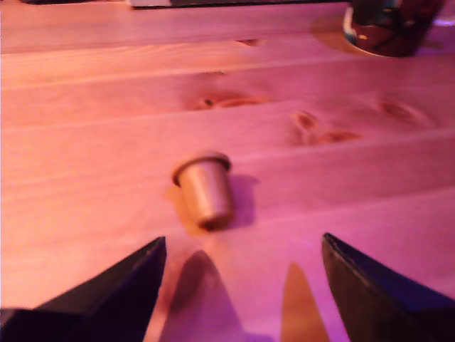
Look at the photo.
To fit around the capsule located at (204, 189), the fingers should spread two centimetres.
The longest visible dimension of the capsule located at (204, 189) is four centimetres.
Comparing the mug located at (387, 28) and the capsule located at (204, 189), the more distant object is the mug.
